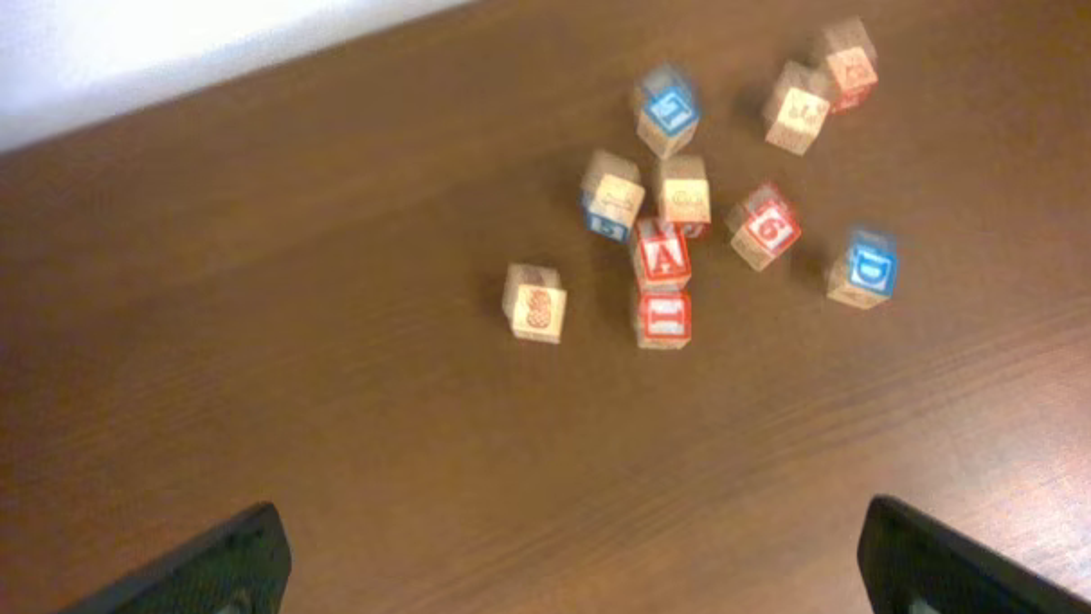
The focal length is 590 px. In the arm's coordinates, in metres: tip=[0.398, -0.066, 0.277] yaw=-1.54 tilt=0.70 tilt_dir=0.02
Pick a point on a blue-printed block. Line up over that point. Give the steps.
Blue-printed block: at (874, 263)
Going straight down, the gripper lands at: (572, 487)
Offset right in the picture ≈ 0.198 m
Offset up in the picture ≈ 0.144 m
Picture right, in the arm's axes = (cos(yaw), sin(yaw)) = (cos(-1.54), sin(-1.54)) = (0.031, -1.000)
Picture up, in the arm's axes = (-sin(yaw), cos(yaw)) = (1.000, 0.031)
Move = offset right × picture right + offset up × picture up = 0.198 × (0.031, -1.000) + 0.144 × (1.000, 0.031) = (0.150, -0.194) m
Target = tip + move = (0.398, -0.066) + (0.150, -0.194) = (0.548, -0.260) m
Distance to move = √(0.150² + (-0.194)²) = 0.245 m
Lined up already (within 0.02 m)? 0.245 ≥ 0.02, so no
